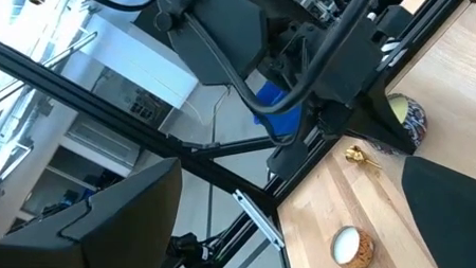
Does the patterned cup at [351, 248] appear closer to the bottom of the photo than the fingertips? yes
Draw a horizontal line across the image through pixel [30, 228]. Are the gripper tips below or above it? above
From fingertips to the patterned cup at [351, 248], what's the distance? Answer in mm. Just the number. 438
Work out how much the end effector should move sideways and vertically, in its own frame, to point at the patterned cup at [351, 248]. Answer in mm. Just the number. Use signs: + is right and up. 122, -299
